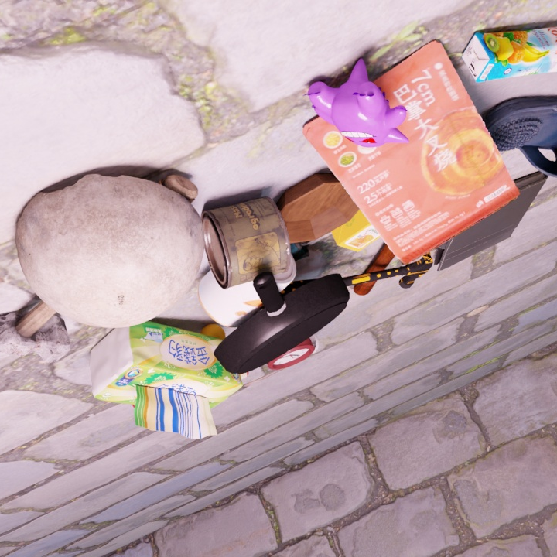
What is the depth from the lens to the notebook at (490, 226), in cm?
117.2
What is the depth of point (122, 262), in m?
0.638
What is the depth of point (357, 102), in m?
0.646
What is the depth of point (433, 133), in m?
0.731
